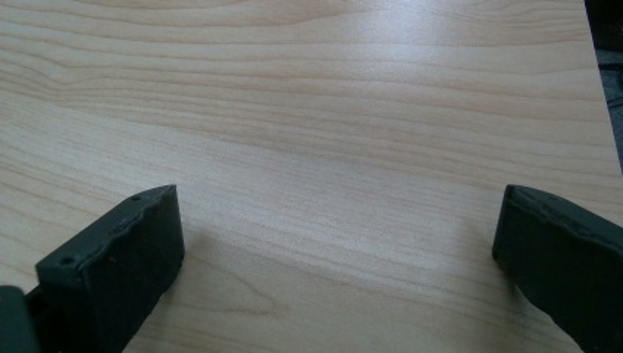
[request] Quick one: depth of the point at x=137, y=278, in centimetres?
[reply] It's 6.6 centimetres away.
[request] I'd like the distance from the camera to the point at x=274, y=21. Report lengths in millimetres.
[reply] About 143 millimetres from the camera.
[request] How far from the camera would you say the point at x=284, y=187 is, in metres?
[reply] Depth: 0.107 metres.
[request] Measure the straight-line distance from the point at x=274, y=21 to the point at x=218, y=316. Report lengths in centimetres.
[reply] About 12.2 centimetres.
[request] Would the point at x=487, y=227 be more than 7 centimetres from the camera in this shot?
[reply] Yes.
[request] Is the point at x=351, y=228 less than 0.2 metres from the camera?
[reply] Yes.
